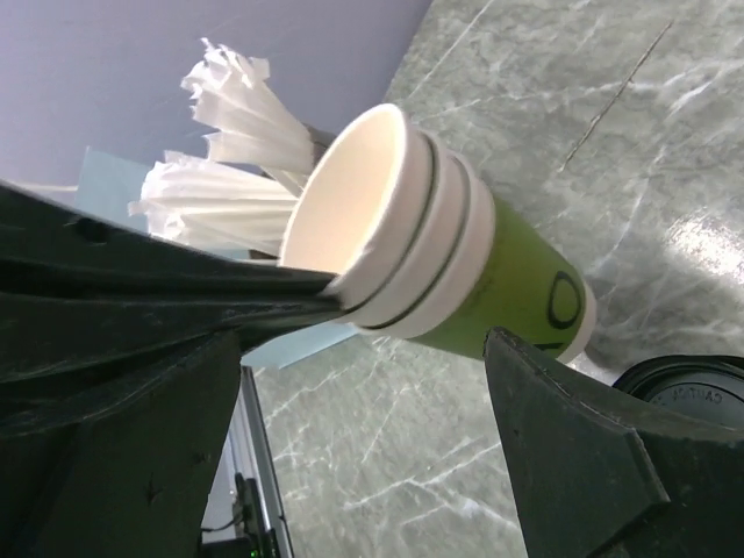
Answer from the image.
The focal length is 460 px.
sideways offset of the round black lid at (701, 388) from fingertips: 144 millimetres to the right
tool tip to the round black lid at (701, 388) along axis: 8 millimetres
